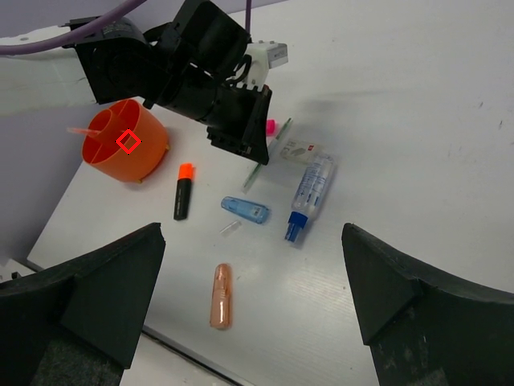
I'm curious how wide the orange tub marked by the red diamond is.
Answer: 148 millimetres wide.
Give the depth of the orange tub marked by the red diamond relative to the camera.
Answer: Roughly 544 millimetres.
